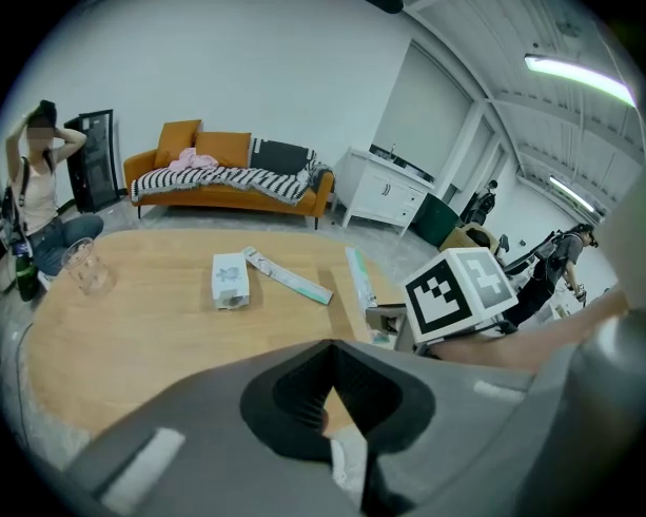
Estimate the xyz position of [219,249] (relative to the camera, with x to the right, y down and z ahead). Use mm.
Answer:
(-260, -23, 368)

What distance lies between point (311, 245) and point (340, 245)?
0.353 feet

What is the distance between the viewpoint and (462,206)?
2.605 meters

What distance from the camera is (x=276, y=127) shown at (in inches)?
51.36

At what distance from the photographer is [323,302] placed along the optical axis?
330 millimetres

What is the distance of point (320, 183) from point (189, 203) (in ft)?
3.387

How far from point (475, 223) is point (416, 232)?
1009 mm

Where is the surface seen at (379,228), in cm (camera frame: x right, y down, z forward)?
(75.0, -40.1, 202.8)

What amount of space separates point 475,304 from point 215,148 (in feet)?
5.792

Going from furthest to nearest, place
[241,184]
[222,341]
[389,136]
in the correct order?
1. [389,136]
2. [241,184]
3. [222,341]

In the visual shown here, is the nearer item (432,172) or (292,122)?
(292,122)

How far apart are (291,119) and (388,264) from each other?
1.694 meters

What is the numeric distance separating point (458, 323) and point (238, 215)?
1.575 meters

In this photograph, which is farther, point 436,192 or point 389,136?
point 436,192

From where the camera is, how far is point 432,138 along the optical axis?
1.777 metres

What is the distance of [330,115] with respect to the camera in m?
1.326

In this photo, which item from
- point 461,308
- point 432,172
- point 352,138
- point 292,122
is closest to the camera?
point 461,308

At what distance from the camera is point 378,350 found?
0.085 m

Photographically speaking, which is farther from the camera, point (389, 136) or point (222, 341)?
point (389, 136)

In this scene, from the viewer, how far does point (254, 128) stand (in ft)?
4.119

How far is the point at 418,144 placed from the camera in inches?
71.45

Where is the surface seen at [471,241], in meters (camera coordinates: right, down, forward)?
(1.992, -0.246, 1.668)

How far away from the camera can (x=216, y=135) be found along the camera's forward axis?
3.560 ft
